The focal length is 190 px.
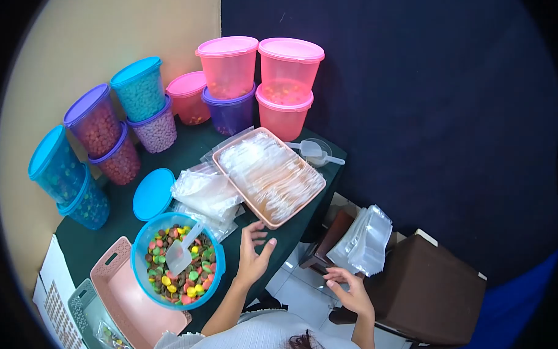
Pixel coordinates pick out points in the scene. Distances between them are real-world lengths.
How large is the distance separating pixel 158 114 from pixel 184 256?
509mm

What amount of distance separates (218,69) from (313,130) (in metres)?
0.481

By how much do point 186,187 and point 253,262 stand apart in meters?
0.320

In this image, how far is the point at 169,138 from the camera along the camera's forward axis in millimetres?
667

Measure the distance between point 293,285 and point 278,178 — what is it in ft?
2.894

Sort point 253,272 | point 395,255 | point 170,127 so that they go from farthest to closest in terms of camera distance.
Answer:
point 395,255 > point 170,127 > point 253,272

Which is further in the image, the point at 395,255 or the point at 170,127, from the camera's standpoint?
the point at 395,255

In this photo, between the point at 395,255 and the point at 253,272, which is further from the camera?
the point at 395,255

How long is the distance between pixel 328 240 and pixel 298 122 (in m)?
0.583

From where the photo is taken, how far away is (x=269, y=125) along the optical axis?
28.50 inches

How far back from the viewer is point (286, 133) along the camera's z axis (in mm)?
748

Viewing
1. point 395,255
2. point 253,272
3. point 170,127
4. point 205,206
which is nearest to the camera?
point 253,272

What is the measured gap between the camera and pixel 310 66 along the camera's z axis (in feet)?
1.610

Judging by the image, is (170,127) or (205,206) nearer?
(205,206)

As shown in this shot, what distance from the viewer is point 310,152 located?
0.665 metres

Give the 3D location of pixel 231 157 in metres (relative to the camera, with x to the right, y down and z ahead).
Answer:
(-0.154, -0.055, 0.593)

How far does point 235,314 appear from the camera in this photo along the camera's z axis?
282 millimetres

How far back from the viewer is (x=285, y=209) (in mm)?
484

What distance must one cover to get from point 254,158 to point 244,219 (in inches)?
7.68

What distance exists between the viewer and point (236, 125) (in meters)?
0.738

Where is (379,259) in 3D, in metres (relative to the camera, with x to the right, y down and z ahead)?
(0.406, 0.352, 0.632)

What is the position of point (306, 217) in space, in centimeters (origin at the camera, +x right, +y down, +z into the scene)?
(8.6, 13.5, 57.0)

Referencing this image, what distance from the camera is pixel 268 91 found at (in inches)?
24.31
